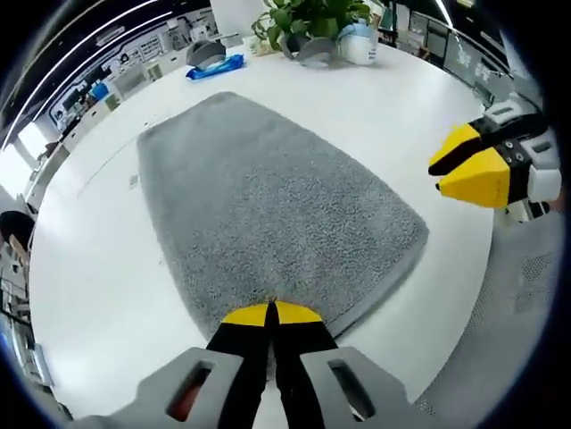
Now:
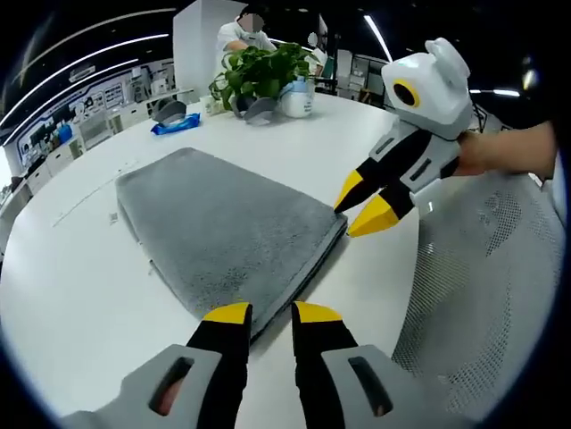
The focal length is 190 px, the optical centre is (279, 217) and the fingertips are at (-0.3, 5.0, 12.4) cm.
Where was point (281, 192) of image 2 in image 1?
[342, 165]
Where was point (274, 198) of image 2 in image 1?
[331, 172]
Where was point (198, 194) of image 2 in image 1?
[230, 157]
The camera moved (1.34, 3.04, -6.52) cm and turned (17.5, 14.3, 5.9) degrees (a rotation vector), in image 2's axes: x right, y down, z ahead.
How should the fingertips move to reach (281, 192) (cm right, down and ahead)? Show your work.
In image 1: (342, 165)
Lens distortion: too large to triangulate
Estimated depth ≈ 24.3 cm
Right of the camera = (x − centre x) × depth / focal length = (281 − 279) × 24.3 / 190 = 0.3 cm
Down from the camera = (y − centre y) × depth / focal length = (192 − 217) × 24.3 / 190 = -3.2 cm
From the fingertips = (right, down, depth) − fingertips = (0.3, -3.2, 24.3) − (-0.3, 5.0, 12.4) = (0.6, -8.2, 11.9) cm
Would closing now pinch that exact spot? no
